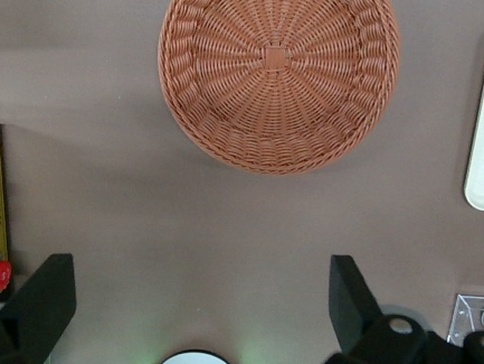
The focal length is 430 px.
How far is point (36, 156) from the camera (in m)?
0.625
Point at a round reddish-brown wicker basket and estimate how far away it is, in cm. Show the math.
Position in the image: (277, 55)
Edge pixels: (159, 53), (398, 53)
Size in the image = 398 - 159 = 239 px
Physical size ~ 28.7 cm
Distance = focal length * physical size / size in the image = 430 * 28.7 / 239 = 51.6 cm
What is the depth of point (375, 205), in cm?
62.9
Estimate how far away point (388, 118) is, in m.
0.595
